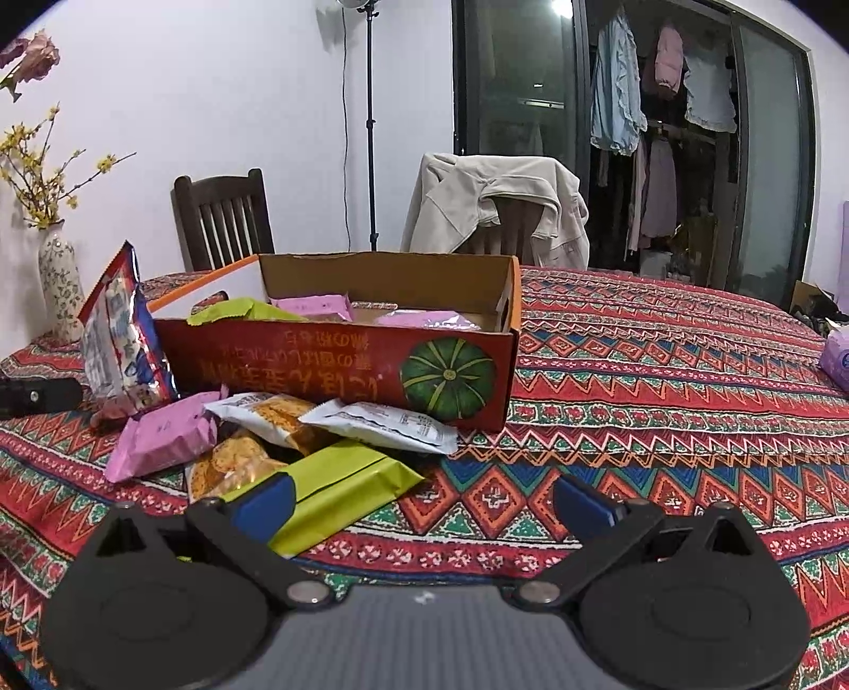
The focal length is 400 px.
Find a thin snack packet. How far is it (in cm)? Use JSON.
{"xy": [375, 425], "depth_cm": 21.9}
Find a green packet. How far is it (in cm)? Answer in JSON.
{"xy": [346, 480], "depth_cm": 18.9}
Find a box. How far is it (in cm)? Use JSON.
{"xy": [455, 377], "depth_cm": 24.1}
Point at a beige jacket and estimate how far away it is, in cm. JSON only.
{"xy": [452, 202], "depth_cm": 110.8}
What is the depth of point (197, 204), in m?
0.801
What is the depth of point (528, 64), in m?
1.497
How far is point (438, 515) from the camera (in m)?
0.196
